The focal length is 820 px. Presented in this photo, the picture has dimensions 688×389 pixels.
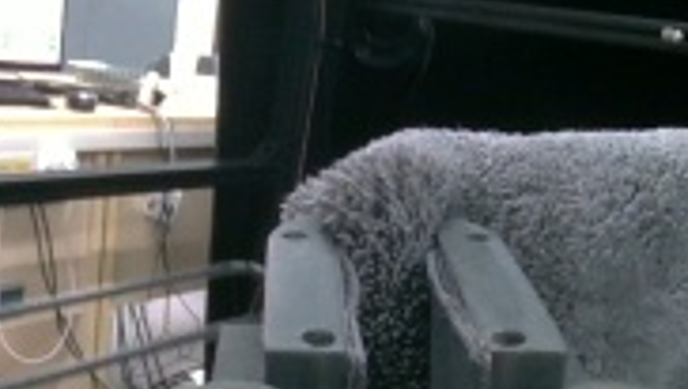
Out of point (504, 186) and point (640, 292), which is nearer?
point (504, 186)

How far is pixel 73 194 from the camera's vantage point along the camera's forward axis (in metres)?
1.196

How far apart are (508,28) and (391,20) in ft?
0.835

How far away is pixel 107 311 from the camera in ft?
5.600

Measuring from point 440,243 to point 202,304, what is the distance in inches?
74.11

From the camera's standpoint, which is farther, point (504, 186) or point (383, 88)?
point (383, 88)

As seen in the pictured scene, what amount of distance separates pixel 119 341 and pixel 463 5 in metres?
1.010

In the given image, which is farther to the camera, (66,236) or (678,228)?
(66,236)

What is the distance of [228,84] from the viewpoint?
1.475m

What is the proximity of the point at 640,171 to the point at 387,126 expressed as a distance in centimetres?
141.5

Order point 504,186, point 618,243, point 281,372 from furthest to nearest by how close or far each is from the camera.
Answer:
point 618,243 → point 504,186 → point 281,372

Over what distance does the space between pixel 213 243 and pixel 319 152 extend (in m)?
0.280

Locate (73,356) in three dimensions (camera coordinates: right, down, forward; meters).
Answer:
(-0.567, 0.341, 1.672)

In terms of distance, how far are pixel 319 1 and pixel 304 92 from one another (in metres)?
0.160

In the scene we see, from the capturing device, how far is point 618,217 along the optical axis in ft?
0.468

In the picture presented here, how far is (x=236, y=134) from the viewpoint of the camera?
1513mm

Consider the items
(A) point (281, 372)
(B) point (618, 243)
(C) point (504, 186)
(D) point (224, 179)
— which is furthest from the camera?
(D) point (224, 179)

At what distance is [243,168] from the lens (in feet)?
4.781

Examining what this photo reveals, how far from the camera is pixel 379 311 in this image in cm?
9.8

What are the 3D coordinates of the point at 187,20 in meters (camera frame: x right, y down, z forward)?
(-1.070, -1.173, 5.576)

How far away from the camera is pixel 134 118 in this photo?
1.625 metres

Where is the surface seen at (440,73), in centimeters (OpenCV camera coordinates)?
(16.7, -21.2, 147.8)

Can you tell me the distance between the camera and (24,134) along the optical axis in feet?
4.698
